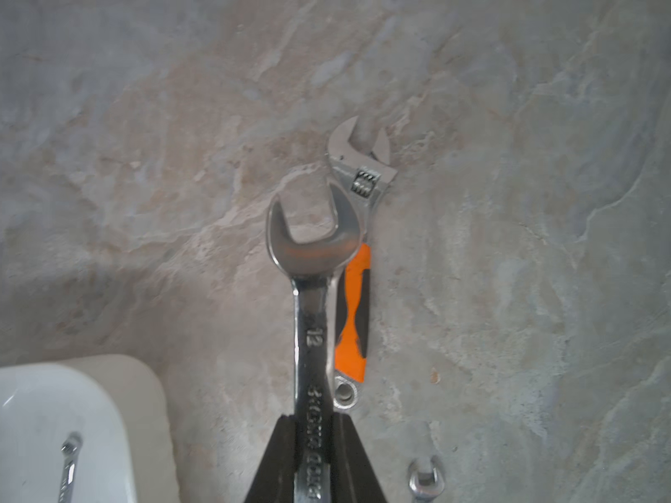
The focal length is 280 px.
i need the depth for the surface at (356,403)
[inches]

8.7 in

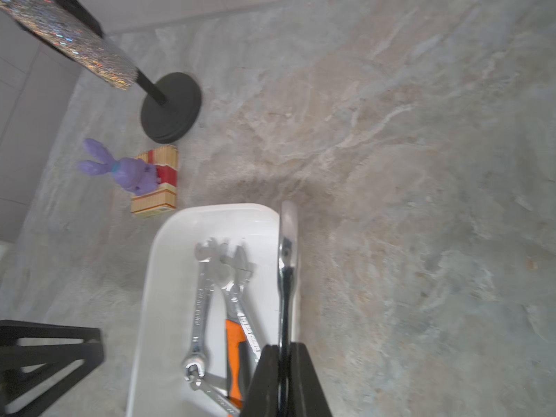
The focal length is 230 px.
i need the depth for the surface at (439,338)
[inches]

8.0 in

